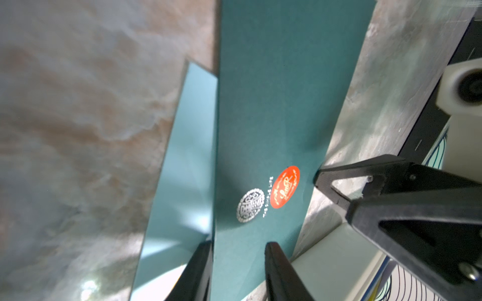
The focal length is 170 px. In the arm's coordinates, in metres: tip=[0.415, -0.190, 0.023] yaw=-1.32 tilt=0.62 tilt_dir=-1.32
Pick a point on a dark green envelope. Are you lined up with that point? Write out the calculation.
Dark green envelope: at (292, 44)
Going straight down, the gripper lands at: (221, 225)
Error right in the picture ≈ 0.035 m
Error up in the picture ≈ 0.094 m
Picture right, in the arm's axes = (cos(yaw), sin(yaw)) = (cos(-1.32), sin(-1.32)) = (0.248, -0.969)
Picture up, in the arm's axes = (-sin(yaw), cos(yaw)) = (0.969, 0.248)
Move = error right × picture right + error up × picture up = 0.035 × (0.248, -0.969) + 0.094 × (0.969, 0.248) = (0.100, -0.011) m
Target = tip + move = (0.415, -0.190) + (0.100, -0.011) = (0.515, -0.201) m
Length of the move = √(0.100² + (-0.011)²) = 0.101 m
Lined up (within 0.02 m)? 0.101 ≥ 0.02, so no
